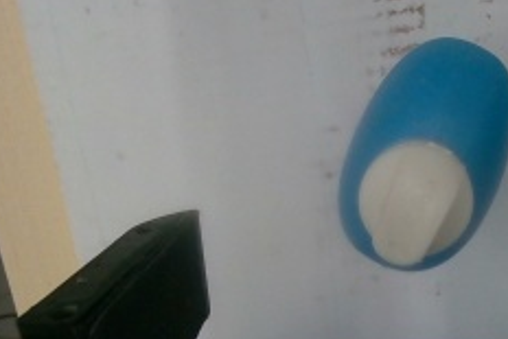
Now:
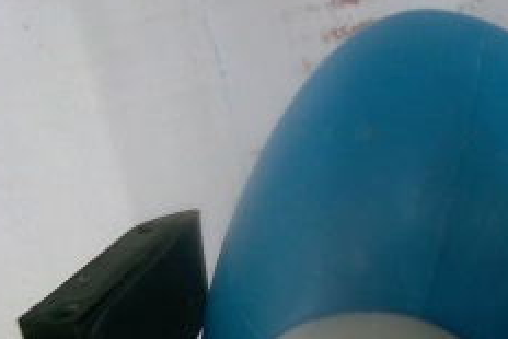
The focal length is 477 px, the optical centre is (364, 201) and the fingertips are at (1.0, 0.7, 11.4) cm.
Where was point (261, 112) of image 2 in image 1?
[335, 102]
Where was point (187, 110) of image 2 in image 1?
[285, 97]
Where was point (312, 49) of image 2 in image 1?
[374, 61]
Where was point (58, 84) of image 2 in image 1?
[198, 74]
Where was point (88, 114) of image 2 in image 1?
[216, 97]
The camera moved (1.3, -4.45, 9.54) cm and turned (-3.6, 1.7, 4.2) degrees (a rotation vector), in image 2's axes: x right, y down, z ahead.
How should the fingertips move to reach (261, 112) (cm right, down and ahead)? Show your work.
Same point in image 1: (335, 102)
Lens distortion: small
With the camera's turn undone = (335, 102) rotated by (3.6, -1.7, -4.2) degrees = (312, 73)
Shift in x = 312 − 261 = 51 px
Pixels from centre = 312 − 364 = -52 px
Depth = (focal length × move right − pixels from centre × move ahead) ÷ shift = (477 × 1.3 − (-52) × 9.54) ÷ 51 = (620.1 − (-496.08)) ÷ 51 = 1116.18 ÷ 51 = 21.9 cm
Right of the camera = (x − centre x) × depth ÷ focal length = (261 − 364) × 21.9 ÷ 477 = -4.7 cm
Down from the camera = (y − centre y) × depth ÷ focal length = (112 − 201) × 21.9 ÷ 477 = -4.1 cm
From the fingertips = (right, down, depth) − fingertips = (-4.7, -4.1, 21.9) − (1.0, 0.7, 11.4) = (-5.7, -4.8, 10.5) cm
Would closing now pinch that exact spot? no
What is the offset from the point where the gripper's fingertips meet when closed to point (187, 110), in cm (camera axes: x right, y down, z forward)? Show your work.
Same point in image 1: (285, 97)
Lens distortion: small
With the camera's turn undone = (285, 97) rotated by (3.6, -1.7, -4.2) degrees = (260, 71)
Shift in x = 260 − 187 = 73 px
Pixels from centre = 260 − 364 = -104 px
Depth = (focal length × move right − pixels from centre × move ahead) ÷ shift = (477 × 1.3 − (-104) × 9.54) ÷ 73 = (620.1 − (-992.16)) ÷ 73 = 1612.26 ÷ 73 = 22.1 cm
Right of the camera = (x − centre x) × depth ÷ focal length = (187 − 364) × 22.1 ÷ 477 = -8.2 cm
Down from the camera = (y − centre y) × depth ÷ focal length = (110 − 201) × 22.1 ÷ 477 = -4.2 cm
From the fingertips = (right, down, depth) − fingertips = (-8.2, -4.2, 22.1) − (1.0, 0.7, 11.4) = (-9.2, -4.9, 10.7) cm
Would closing now pinch that exact spot? no
